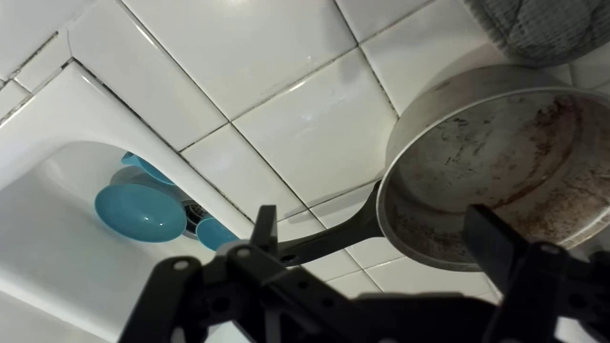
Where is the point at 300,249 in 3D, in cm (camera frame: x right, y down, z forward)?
(-0.6, 6.3, 28.9)

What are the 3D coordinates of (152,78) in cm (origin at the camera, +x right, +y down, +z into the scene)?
(-11.0, -6.8, 24.7)

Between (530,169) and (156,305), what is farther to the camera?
(530,169)

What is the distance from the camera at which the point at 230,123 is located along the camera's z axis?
0.270m

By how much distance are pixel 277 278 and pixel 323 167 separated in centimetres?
20.4

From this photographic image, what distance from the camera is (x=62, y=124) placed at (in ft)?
0.896

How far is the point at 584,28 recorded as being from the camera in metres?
0.203

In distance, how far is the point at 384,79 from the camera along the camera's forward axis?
0.789 feet

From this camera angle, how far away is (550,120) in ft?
0.830

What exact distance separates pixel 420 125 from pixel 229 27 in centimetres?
13.4

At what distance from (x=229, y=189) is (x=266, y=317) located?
228mm

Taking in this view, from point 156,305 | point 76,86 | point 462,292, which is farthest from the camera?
point 462,292

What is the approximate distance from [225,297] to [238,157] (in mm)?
188

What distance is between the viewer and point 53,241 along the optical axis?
0.545m

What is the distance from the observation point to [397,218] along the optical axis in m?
0.285

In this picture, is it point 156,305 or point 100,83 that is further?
point 100,83

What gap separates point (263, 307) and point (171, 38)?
0.197 metres

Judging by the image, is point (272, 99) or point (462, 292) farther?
point (462, 292)

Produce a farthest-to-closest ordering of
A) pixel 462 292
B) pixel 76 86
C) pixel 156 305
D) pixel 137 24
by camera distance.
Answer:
pixel 462 292 → pixel 76 86 → pixel 137 24 → pixel 156 305

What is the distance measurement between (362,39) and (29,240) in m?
0.565

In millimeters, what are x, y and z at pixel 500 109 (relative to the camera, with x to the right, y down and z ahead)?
(137, -46, 249)

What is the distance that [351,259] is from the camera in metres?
0.374

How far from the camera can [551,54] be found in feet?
0.705
